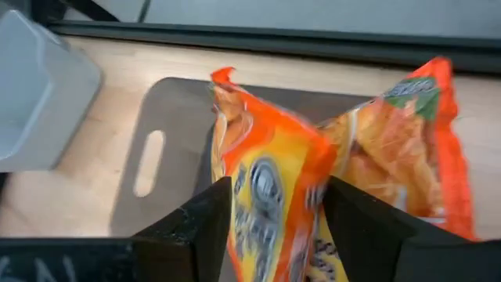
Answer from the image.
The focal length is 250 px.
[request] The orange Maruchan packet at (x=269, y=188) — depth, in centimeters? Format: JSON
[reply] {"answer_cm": 10}
